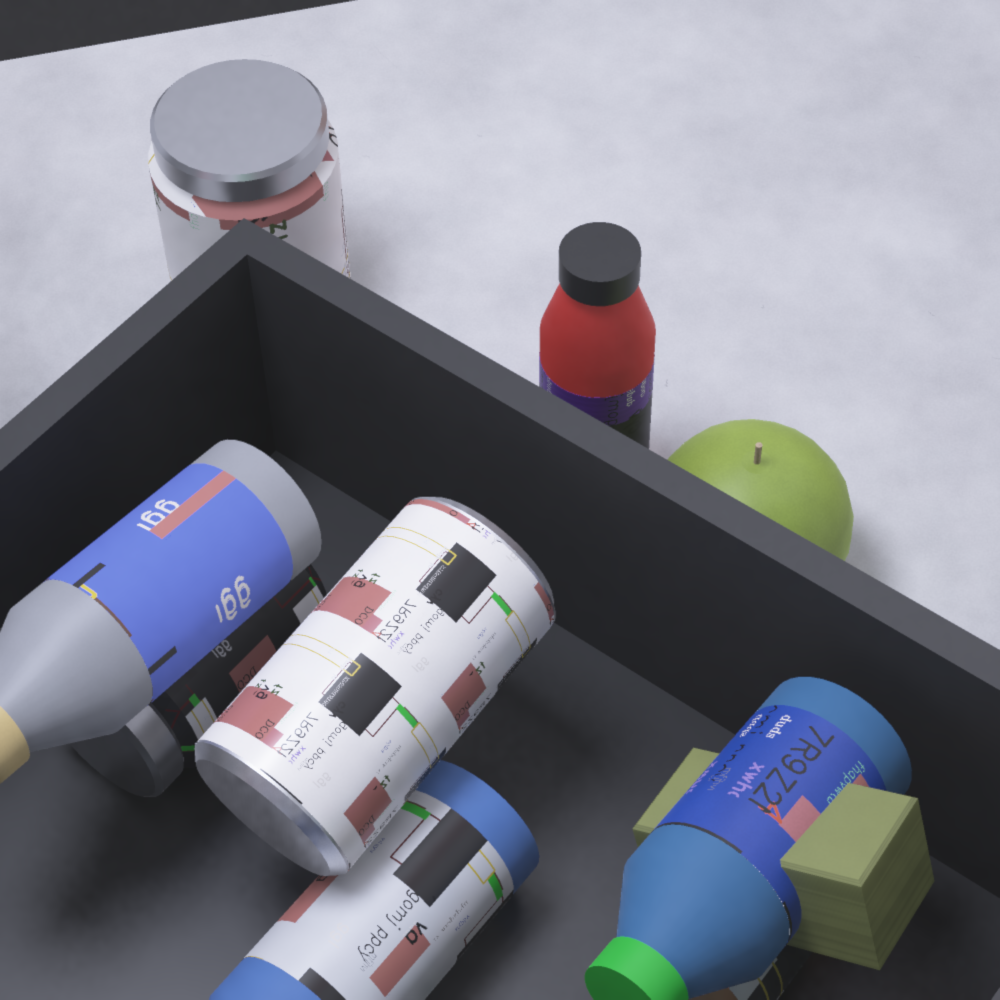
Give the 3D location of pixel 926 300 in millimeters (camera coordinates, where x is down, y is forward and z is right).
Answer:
(-87, 994, 186)

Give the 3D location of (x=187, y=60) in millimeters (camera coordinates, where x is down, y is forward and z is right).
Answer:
(-212, 1096, -150)

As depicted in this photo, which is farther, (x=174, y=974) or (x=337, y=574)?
(x=337, y=574)

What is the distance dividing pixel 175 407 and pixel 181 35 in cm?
31.1

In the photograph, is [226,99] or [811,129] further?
[811,129]

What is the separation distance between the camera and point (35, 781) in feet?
2.78

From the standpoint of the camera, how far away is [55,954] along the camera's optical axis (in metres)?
0.81

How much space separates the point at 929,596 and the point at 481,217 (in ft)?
0.91

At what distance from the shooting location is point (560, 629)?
0.89 meters

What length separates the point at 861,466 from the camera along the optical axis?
0.94 metres

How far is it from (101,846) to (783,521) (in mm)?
277

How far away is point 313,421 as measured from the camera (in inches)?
35.65

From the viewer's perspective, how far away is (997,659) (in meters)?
0.74

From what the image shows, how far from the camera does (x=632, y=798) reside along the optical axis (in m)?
0.84

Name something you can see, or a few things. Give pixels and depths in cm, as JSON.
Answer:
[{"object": "can", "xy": [377, 684], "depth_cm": 74.4}]

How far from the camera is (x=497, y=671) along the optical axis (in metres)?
0.77

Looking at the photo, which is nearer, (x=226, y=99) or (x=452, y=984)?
(x=452, y=984)

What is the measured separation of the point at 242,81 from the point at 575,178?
0.607ft
